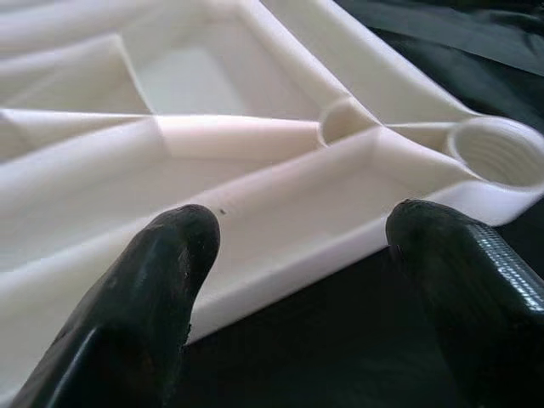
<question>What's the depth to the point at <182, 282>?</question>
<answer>7.3 centimeters</answer>
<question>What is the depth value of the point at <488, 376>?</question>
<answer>6.1 centimeters</answer>
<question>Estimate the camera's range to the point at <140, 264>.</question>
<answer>6.4 centimeters</answer>
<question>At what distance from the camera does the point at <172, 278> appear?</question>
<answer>6.7 centimeters</answer>
